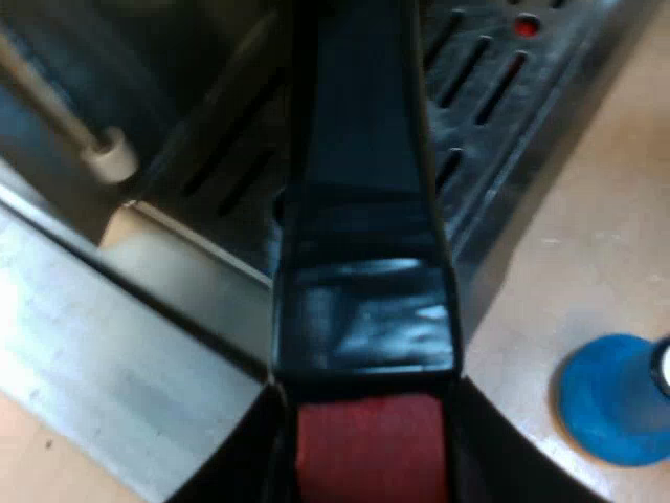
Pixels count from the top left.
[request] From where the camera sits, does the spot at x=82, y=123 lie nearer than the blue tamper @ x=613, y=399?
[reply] Yes
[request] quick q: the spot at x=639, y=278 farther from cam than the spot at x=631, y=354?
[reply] Yes
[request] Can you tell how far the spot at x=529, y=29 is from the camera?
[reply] 9.9 in
